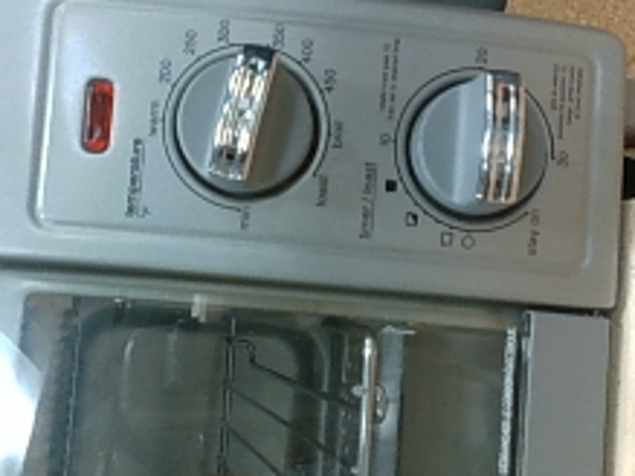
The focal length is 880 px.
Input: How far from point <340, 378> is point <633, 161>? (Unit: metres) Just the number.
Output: 0.174
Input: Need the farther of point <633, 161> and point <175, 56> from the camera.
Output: point <633, 161>
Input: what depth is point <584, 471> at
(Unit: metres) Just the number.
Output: 0.243
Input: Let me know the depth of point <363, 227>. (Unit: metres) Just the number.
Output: 0.232
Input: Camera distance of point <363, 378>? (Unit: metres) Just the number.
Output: 0.239
